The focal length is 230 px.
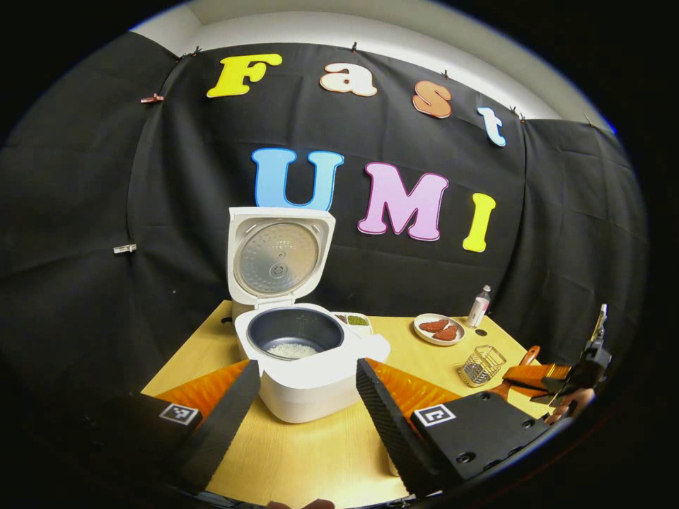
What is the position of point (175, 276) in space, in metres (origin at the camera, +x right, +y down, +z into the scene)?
(-0.653, 0.097, 0.729)

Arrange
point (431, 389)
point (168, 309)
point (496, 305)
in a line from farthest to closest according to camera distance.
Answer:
1. point (496, 305)
2. point (168, 309)
3. point (431, 389)

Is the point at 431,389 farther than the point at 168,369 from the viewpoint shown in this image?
No

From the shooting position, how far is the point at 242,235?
1.305ft

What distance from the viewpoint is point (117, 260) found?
53.2 centimetres

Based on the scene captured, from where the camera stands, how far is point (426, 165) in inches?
31.11

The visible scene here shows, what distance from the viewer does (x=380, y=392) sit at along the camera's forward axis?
0.323 feet

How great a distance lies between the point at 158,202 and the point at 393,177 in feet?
2.972

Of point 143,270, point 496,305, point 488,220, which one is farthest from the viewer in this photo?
point 496,305

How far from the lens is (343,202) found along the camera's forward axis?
2.579 feet

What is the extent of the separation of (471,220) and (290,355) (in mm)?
923

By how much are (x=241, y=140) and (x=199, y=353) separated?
80.6cm

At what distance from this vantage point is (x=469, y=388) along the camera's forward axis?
1.385 ft

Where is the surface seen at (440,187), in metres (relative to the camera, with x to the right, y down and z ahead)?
(0.422, -0.305, 0.822)

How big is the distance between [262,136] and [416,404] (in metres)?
0.877

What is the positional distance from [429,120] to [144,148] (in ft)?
3.852

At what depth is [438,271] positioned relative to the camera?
90.9 cm

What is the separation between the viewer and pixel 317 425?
0.311 m

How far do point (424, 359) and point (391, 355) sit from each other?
105 mm

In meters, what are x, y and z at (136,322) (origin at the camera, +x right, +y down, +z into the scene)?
(-0.839, 0.327, 0.624)

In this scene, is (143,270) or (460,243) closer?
(143,270)

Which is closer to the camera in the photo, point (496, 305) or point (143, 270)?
point (143, 270)

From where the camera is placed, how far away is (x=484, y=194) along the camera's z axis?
0.859 metres
